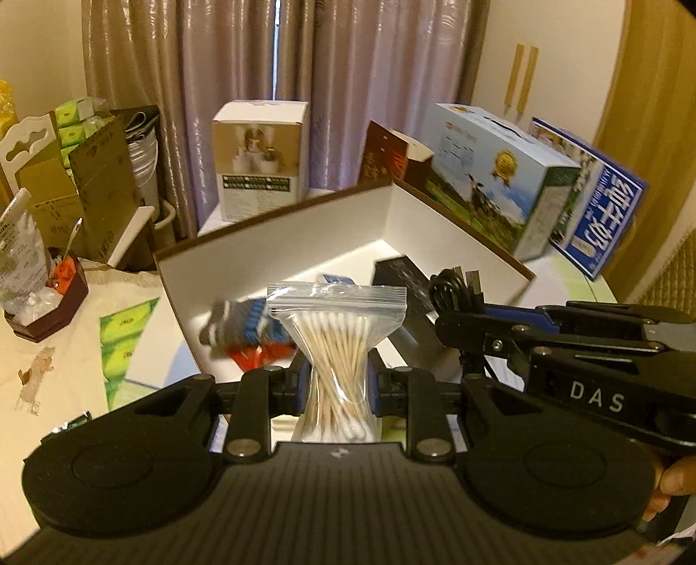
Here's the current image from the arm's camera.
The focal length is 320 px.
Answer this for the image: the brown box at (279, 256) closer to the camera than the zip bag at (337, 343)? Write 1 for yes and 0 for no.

0

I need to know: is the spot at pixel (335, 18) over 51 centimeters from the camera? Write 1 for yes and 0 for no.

1

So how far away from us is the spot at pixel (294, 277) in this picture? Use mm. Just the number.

439

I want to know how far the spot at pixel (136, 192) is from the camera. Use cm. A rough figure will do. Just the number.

108

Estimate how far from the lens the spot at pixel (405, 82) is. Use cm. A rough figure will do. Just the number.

113

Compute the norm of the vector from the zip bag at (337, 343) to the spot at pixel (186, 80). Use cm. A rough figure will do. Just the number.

144

